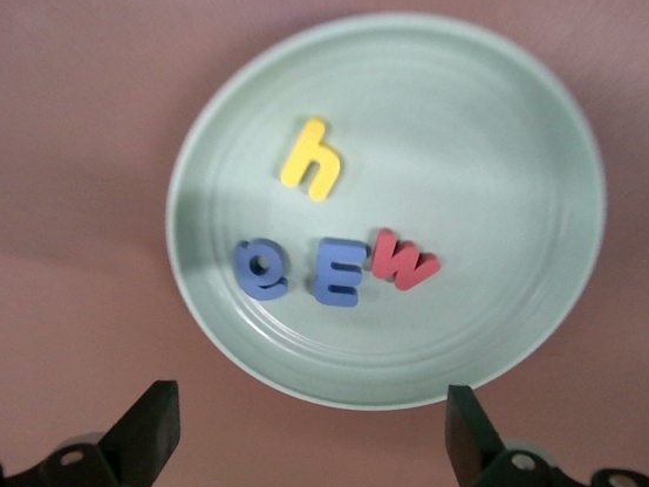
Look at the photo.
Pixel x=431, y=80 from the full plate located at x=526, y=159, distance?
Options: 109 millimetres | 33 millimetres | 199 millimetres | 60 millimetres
60 millimetres
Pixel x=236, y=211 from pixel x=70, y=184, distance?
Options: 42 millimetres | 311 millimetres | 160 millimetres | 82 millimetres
82 millimetres
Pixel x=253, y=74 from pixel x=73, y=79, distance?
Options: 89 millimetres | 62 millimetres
89 millimetres
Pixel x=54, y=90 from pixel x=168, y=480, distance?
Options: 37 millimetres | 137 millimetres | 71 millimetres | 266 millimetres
266 millimetres
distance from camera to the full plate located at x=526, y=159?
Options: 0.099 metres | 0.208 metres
0.208 metres
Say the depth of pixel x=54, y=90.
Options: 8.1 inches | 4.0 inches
8.1 inches
